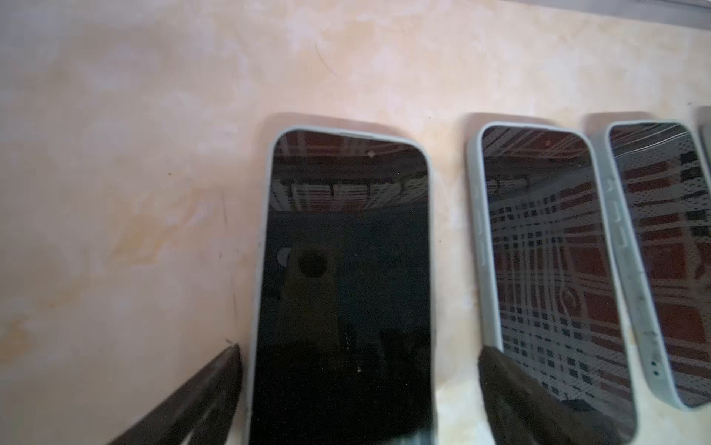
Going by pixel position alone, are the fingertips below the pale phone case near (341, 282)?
yes
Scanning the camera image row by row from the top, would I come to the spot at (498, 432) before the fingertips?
no
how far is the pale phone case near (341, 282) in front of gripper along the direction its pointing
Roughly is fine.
~21 millimeters
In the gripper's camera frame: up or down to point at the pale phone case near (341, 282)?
up
